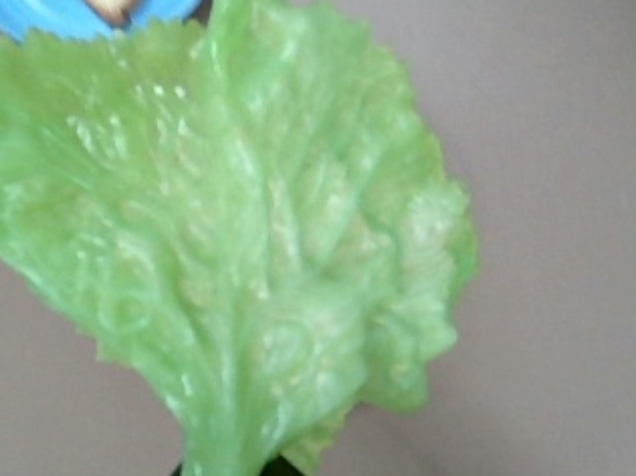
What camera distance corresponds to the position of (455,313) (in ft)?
1.72

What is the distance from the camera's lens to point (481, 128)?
1.699ft

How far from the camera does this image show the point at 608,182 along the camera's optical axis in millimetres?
507

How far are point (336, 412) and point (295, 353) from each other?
1.2 cm

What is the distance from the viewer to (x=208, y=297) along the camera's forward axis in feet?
0.45

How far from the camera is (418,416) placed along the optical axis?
1.737 feet

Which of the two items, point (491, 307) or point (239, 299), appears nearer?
point (239, 299)

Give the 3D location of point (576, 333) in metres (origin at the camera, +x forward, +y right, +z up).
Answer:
(0.513, 0.167, -0.062)

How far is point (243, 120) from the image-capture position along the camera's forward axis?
0.494 feet

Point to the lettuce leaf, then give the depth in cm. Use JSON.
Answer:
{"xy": [213, 245], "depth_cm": 14.0}

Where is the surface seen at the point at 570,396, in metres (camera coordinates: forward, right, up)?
(0.515, 0.163, -0.102)

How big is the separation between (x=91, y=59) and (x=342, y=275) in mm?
65

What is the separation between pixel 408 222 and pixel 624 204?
0.39 metres

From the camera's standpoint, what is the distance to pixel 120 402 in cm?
55.9

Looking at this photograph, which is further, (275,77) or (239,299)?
(275,77)

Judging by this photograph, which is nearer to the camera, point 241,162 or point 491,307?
point 241,162

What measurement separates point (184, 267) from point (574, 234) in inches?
16.46

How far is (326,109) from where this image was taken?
0.520 ft
